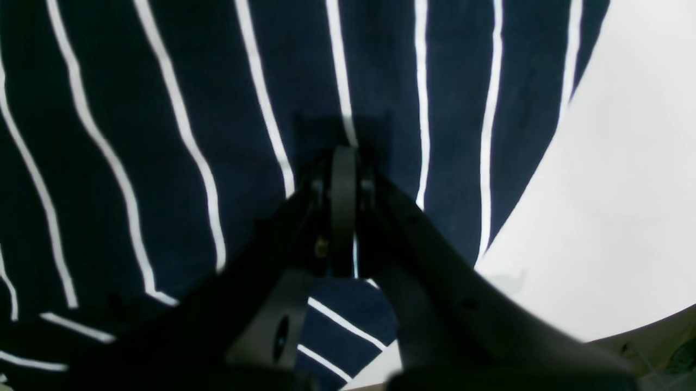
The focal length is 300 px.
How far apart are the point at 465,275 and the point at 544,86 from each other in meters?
0.083

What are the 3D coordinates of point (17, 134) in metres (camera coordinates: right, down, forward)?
(-0.113, -0.021, 0.100)

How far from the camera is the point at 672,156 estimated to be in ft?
0.409

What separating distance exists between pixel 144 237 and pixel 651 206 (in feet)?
0.724

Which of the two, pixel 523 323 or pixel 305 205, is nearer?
pixel 523 323

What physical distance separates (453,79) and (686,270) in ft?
0.582

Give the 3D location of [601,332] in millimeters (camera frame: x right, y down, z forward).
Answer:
(146, 79, 170)

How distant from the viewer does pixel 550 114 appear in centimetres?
10.9

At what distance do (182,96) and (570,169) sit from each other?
147mm

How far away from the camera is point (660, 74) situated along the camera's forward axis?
0.108 meters

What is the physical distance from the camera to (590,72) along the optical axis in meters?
0.104

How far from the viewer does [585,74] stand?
0.342 feet

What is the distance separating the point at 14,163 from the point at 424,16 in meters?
0.149

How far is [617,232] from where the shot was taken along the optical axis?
139 mm

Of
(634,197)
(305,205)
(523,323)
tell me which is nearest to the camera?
(523,323)

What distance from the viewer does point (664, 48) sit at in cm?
10.4

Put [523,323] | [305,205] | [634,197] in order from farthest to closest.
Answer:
[634,197]
[305,205]
[523,323]

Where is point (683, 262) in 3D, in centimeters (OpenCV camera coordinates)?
(17.8, 3.5, 15.5)

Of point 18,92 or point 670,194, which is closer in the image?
point 18,92

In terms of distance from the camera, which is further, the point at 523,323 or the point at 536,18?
the point at 536,18

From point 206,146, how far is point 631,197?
17.9cm

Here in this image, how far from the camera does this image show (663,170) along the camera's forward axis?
12.7cm

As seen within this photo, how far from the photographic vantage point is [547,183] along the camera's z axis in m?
0.121
